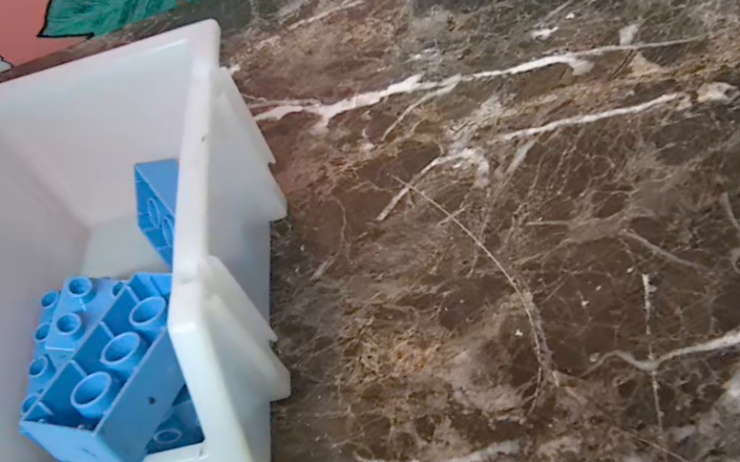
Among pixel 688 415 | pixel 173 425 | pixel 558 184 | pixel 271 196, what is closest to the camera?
pixel 688 415

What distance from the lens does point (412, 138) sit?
1.056 feet

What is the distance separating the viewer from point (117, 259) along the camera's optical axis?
0.328 metres

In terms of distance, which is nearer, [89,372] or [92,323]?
[89,372]

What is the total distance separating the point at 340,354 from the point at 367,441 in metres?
0.038

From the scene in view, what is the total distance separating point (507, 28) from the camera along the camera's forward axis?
1.146ft

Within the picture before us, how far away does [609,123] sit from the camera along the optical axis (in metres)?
0.291

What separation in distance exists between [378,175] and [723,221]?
0.153 meters

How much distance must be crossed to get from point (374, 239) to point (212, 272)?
0.328 feet

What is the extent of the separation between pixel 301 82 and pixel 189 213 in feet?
0.569

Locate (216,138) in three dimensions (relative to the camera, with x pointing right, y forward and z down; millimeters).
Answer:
(-55, 247, -30)

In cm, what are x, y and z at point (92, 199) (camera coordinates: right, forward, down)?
(-13.4, 33.1, -1.2)

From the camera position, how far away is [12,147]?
0.999 ft

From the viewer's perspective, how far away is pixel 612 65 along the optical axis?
312 mm

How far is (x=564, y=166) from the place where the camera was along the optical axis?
284 mm

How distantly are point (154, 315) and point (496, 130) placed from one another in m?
0.172

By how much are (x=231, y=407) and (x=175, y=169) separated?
14.3cm

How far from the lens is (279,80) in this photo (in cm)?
38.0

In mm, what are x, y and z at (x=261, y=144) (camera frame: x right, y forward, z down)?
(-45, 286, -33)

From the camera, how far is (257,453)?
0.729 feet

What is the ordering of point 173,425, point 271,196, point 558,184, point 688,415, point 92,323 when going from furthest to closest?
1. point 271,196
2. point 558,184
3. point 92,323
4. point 173,425
5. point 688,415

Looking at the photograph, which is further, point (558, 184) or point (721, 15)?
point (721, 15)

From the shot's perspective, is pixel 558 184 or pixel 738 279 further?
pixel 558 184
